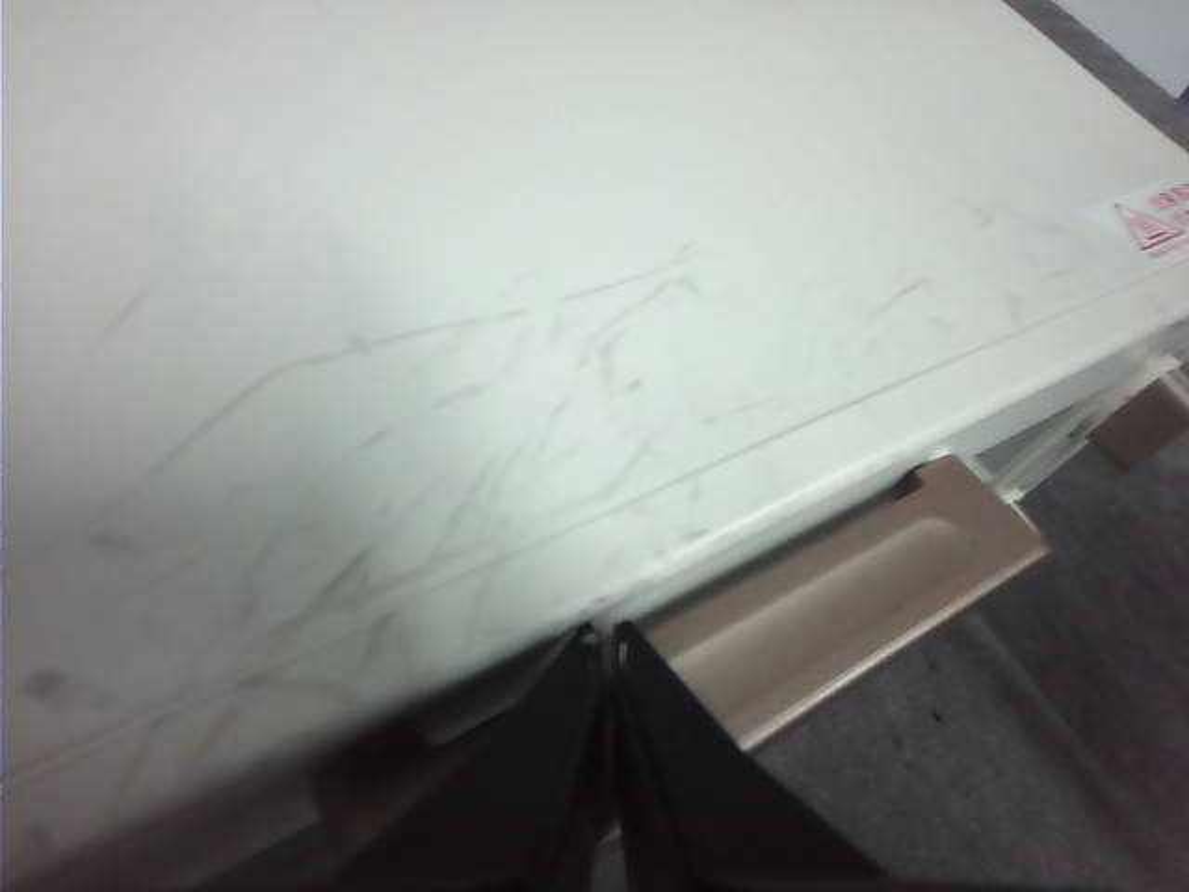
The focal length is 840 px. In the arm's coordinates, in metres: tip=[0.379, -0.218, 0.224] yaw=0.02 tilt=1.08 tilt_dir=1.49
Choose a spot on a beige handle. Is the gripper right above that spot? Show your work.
Beige handle: pixel (766, 645)
Spot straight below the gripper: (607, 617)
Gap right in the image ≈ 0.028 m
Gap up in the image ≈ 0.000 m
Image right, in the arm's axes = (cos(yaw), sin(yaw)) = (cos(0.02), sin(0.02)) = (1.000, 0.020)
Image up, in the arm's axes = (-sin(yaw), cos(yaw)) = (-0.020, 1.000)
Move = gap right × image right + gap up × image up = 0.028 × (1.000, 0.020) + 0.000 × (-0.020, 1.000) = (0.028, 0.001) m
New position = tip + move = (0.379, -0.218) + (0.028, 0.001) = (0.407, -0.217) m
Length of the move = √(0.028² + 0.001²) = 0.028 m
Lined up (within 0.02 m)? 0.028 ≥ 0.02, so no
